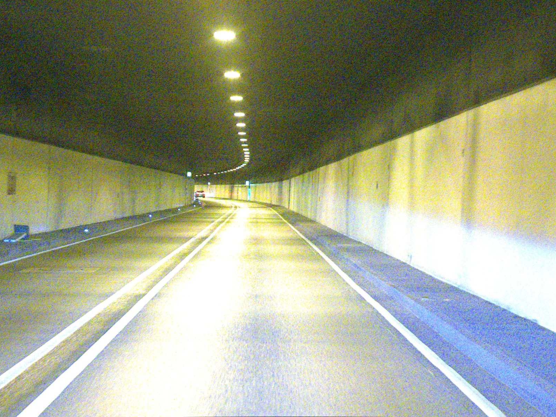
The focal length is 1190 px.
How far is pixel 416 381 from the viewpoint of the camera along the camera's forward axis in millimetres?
10211

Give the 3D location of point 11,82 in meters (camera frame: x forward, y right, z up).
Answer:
(29.69, -6.65, 3.13)

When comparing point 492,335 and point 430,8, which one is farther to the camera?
point 430,8

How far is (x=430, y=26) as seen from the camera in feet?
76.3

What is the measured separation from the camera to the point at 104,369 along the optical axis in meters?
10.6

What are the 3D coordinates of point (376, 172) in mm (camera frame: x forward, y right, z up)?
(33511, 2764, 1020)

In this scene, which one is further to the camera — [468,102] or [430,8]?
[430,8]

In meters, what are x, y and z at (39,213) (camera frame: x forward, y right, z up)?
(34.21, -6.86, -0.15)

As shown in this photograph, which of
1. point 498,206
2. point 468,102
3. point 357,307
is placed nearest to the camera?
point 498,206

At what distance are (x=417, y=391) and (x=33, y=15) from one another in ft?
49.7

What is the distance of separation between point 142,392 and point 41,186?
25.7 metres

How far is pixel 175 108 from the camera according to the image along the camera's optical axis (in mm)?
46770

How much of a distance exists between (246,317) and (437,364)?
4.50 m

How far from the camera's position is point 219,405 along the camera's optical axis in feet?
29.1

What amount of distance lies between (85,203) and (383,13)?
75.9ft

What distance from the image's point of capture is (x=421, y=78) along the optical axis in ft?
80.0

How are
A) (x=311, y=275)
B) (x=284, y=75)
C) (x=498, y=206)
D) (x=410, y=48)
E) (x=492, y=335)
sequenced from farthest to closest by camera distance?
(x=284, y=75), (x=410, y=48), (x=311, y=275), (x=498, y=206), (x=492, y=335)

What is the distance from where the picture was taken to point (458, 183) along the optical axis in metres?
18.9

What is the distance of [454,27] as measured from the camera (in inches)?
795

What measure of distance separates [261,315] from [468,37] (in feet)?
19.5

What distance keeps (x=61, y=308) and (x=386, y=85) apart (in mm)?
16812

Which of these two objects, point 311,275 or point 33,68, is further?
point 33,68

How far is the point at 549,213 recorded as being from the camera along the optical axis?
1288 cm
